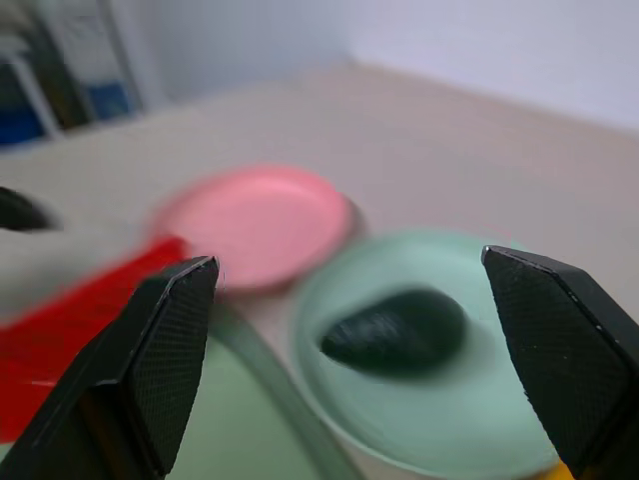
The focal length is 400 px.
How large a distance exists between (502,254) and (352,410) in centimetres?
16.8

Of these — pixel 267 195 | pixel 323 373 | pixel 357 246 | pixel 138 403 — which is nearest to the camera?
pixel 138 403

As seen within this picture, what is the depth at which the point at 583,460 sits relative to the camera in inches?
2.61

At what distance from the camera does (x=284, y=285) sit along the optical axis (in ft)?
1.03

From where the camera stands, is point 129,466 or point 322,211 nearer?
point 129,466

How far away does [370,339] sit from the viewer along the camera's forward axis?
234mm

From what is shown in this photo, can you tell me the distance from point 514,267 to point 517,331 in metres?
0.01

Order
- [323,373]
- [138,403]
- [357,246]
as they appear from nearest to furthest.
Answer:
[138,403] < [323,373] < [357,246]

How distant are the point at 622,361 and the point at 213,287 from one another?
82 mm

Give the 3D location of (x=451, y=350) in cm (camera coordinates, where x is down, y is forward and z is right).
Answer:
(6.7, 23.6, 8.3)

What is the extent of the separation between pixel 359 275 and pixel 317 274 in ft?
0.11

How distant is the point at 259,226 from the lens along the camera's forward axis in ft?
1.25

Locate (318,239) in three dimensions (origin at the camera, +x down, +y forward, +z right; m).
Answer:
(0.000, 0.351, 0.003)

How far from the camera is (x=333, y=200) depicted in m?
0.39

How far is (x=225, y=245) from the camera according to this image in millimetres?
363

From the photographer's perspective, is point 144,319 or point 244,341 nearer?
point 144,319

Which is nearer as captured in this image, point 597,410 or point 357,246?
point 597,410

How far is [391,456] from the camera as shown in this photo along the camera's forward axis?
0.674 ft

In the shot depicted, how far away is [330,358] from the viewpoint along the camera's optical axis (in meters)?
0.25

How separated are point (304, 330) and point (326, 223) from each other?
0.407 ft

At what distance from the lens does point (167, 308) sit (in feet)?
0.23

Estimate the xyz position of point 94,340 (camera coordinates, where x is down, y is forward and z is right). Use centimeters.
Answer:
(1.6, 6.3, -3.6)

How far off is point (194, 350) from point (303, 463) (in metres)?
0.16
